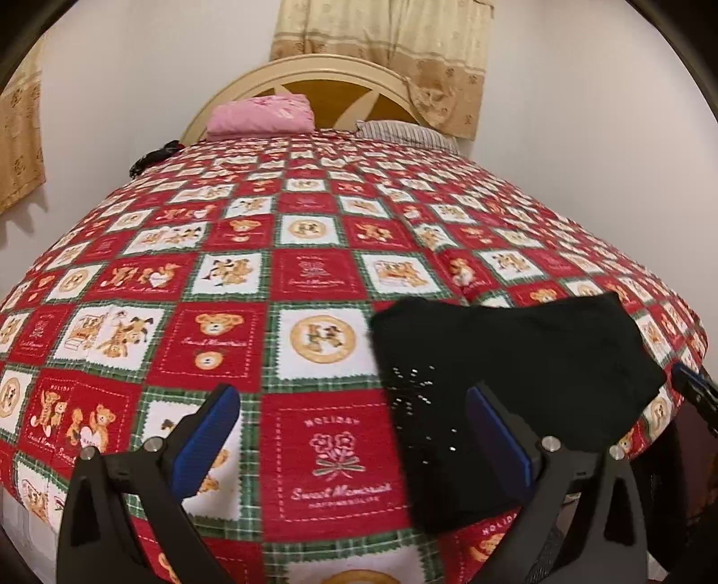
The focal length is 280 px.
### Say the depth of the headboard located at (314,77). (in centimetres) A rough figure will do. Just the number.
122

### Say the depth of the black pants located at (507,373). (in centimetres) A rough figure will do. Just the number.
16

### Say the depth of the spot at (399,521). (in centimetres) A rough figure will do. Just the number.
11

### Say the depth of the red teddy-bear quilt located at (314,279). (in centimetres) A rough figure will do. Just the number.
27

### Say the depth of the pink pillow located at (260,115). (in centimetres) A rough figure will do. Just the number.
106

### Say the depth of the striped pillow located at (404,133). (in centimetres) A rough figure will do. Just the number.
129

